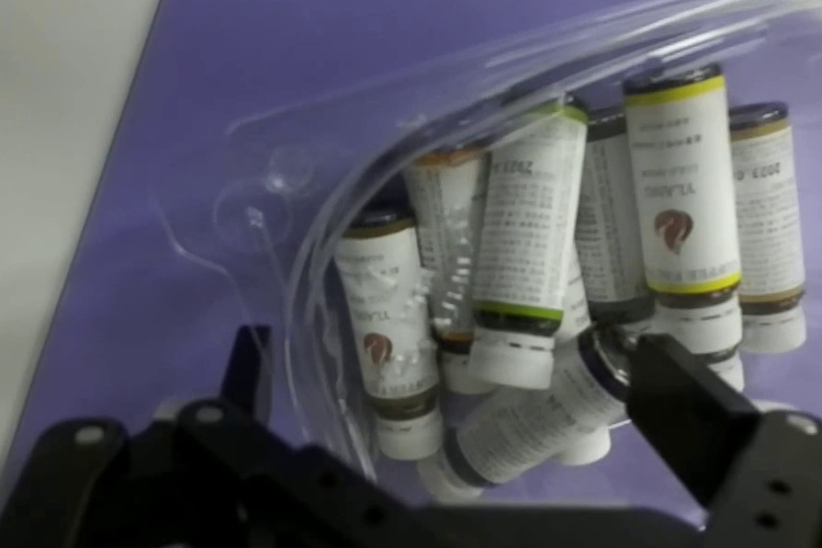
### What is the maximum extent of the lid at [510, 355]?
2.1 cm

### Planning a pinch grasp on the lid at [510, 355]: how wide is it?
1.4 cm

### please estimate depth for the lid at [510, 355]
17.7 cm

